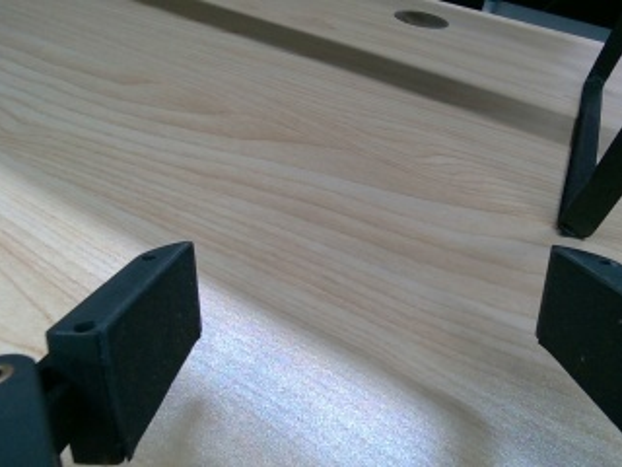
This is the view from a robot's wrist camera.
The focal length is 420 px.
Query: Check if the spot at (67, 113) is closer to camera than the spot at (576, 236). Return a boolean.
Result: false
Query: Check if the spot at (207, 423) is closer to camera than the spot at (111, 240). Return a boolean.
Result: true
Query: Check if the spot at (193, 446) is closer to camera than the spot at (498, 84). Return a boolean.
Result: true
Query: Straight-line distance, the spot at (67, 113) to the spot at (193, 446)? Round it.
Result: approx. 0.21 m
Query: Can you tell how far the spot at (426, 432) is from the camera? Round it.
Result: approx. 0.12 m
